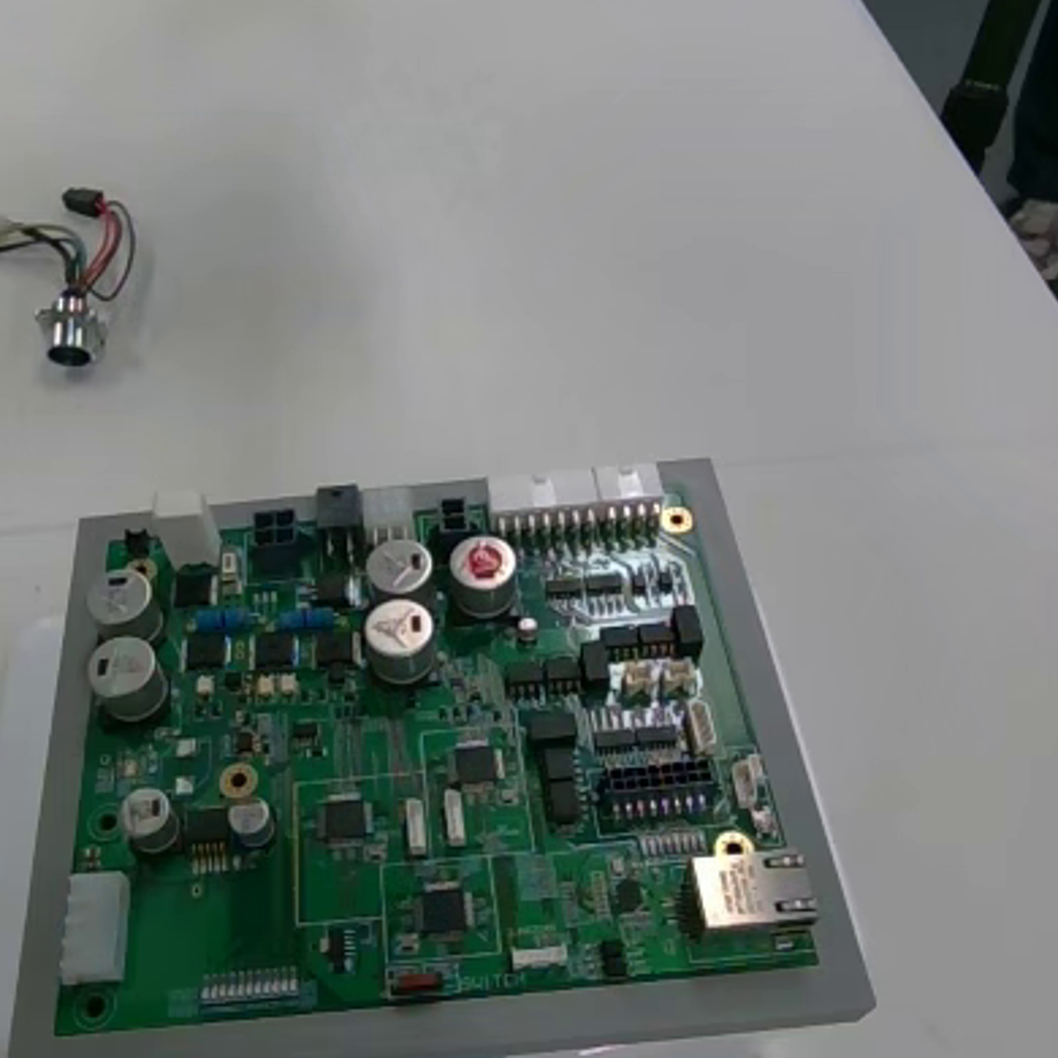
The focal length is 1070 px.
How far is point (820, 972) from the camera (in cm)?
23.9
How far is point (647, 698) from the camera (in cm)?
27.9
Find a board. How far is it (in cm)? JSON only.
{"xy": [299, 815], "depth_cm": 26.8}
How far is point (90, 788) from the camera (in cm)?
27.5
